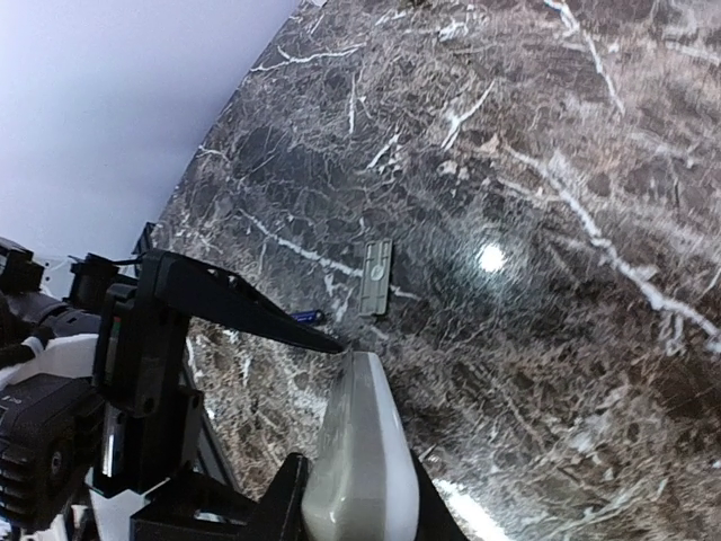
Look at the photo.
Q1. How big is the depth gap between the spot at pixel column 391, row 16 and the spot at pixel column 646, row 442, in centimeters? Tell me briefly.
A1. It's 23.7 cm farther away.

Q2. What's the camera depth reading for the spot at pixel column 542, row 70, in centimeters? Tell me briefly.
A2. Roughly 23.7 cm from the viewpoint.

Q3. Work out how far the spot at pixel column 484, row 426 is from the camera's viewpoint. Answer in centimeters. Tell me briefly.
A3. Somewhere near 20.1 cm.

Q4. Which is closest to the camera between the spot at pixel column 445, row 283 and the spot at pixel column 308, row 258? Tell me briefly.
A4. the spot at pixel column 445, row 283

Q5. i need the depth for the spot at pixel column 617, row 470
Answer in centimeters. Tell me briefly.
A5. The spot at pixel column 617, row 470 sits about 14.5 cm away.

Q6. Could you tell me how far apart the spot at pixel column 484, row 426 and the spot at pixel column 542, row 70 really are, in centimeters? Tell me briefly.
A6. That's roughly 25.1 cm.

Q7. How far would I have to move to get from the spot at pixel column 646, row 442 to the spot at pixel column 445, row 283 in a straight line, in centimeters? Tell me briefly.
A7. Straight line: 15.7 cm.

